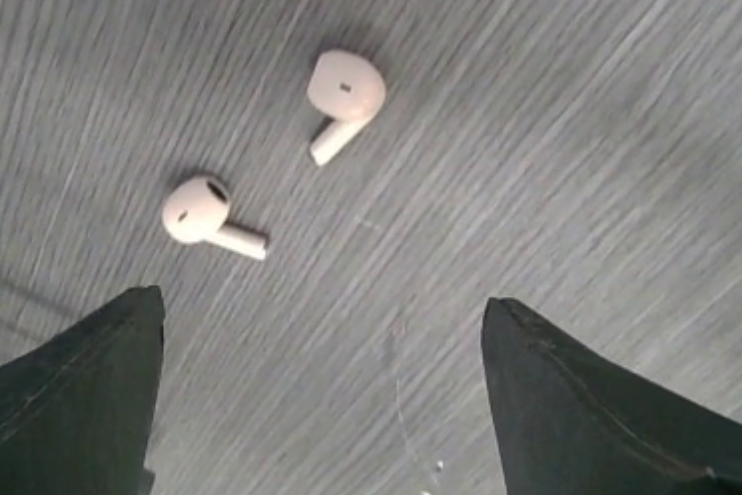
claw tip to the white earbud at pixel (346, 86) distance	58 mm
